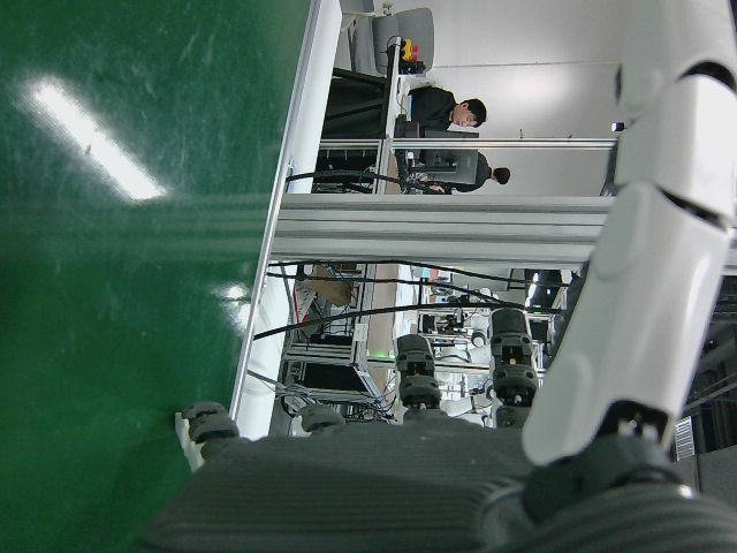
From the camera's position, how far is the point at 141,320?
0.690 feet

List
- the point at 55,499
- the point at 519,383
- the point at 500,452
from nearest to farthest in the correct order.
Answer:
the point at 500,452 → the point at 55,499 → the point at 519,383

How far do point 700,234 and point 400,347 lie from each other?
0.178 meters

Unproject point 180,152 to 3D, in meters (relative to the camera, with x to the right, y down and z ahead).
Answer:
(-0.084, -0.056, 0.235)

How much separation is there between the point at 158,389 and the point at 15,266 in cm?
9.0

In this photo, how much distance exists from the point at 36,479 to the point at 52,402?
0.074 ft

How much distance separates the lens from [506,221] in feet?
1.535

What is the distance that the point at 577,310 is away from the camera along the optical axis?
0.082 meters

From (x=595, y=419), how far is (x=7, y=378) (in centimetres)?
15.2

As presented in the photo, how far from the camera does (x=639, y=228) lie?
7.8 cm

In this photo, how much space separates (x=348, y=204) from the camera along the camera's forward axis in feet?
1.641

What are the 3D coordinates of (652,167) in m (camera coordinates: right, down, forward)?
(0.043, -0.017, 0.080)

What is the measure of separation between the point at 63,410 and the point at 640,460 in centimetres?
16.8

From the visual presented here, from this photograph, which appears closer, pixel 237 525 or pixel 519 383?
pixel 237 525

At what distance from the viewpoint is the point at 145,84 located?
20.9 centimetres

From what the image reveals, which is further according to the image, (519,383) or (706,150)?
(519,383)

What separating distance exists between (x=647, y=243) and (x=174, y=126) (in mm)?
207

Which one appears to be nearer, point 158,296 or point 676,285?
point 676,285

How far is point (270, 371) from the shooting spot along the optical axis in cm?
112.2

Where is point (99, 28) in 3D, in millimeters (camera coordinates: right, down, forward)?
(-92, -86, 181)

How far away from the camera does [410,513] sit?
0.078 meters

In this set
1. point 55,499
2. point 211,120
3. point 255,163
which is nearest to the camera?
point 55,499

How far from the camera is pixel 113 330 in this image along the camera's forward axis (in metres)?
0.193
